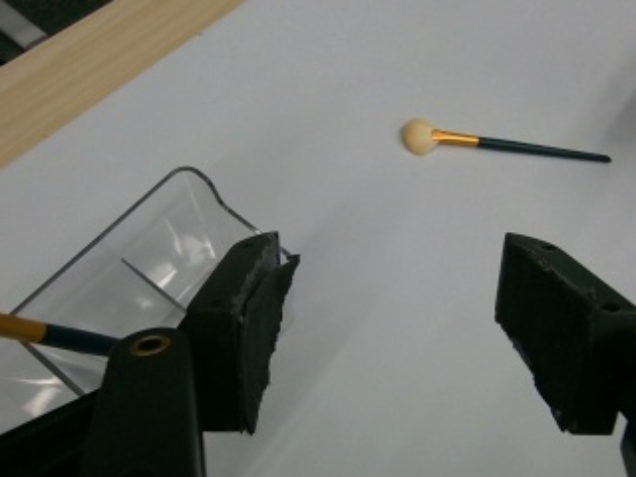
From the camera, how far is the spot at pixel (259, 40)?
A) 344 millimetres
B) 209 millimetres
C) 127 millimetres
A

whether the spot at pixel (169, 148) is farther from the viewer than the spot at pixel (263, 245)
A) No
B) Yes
B

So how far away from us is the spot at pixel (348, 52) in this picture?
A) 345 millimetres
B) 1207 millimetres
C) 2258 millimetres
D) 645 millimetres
A

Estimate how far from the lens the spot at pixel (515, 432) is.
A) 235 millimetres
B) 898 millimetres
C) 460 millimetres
A

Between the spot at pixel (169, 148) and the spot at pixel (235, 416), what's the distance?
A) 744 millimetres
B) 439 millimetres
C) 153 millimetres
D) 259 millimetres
D

